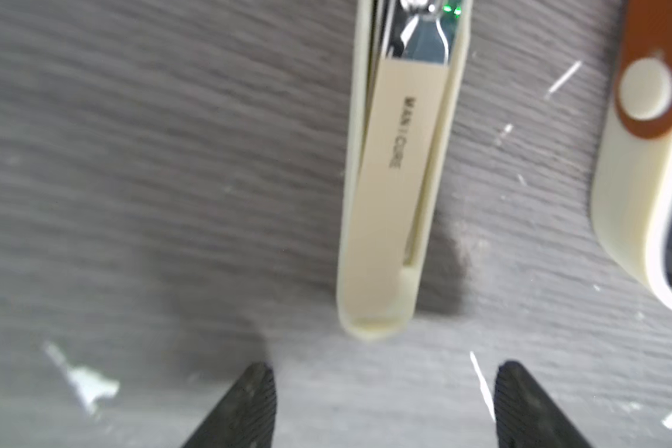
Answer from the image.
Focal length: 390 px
How should I move — left/right, up/down — so the gripper aims at the small cream clipper at 431,39, in cm? 1.0 right and 7.5 up
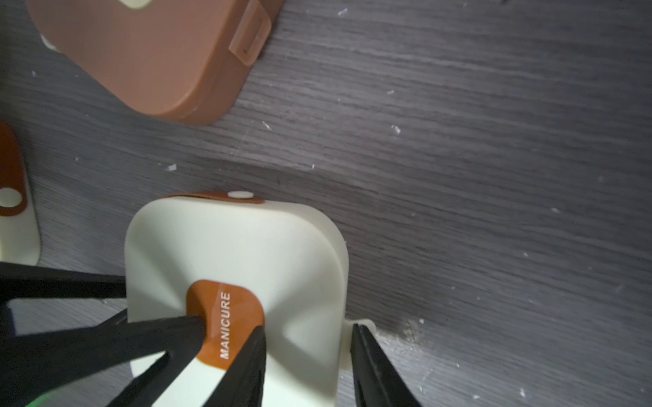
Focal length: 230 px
How should I move — left/right, up/down — so the gripper aims at the orange label at 229,308, in cm? 3.9 left and 0.7 up
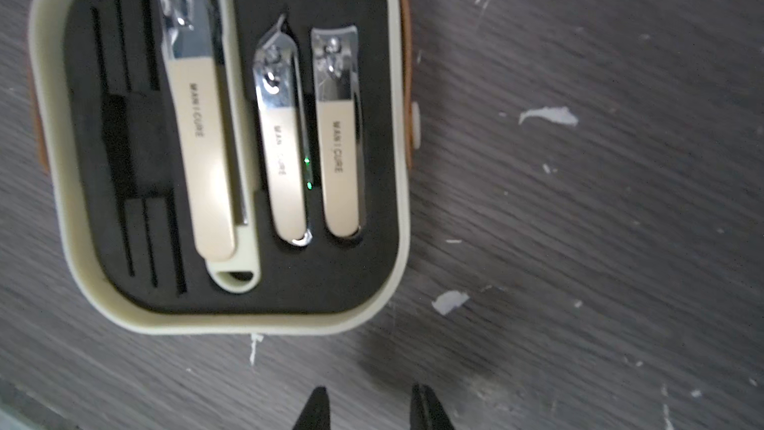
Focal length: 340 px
How should I move — left/right, up/down — so the gripper aims at the small clipper at 333,42, in cm? 1.5 left and 8.4 up
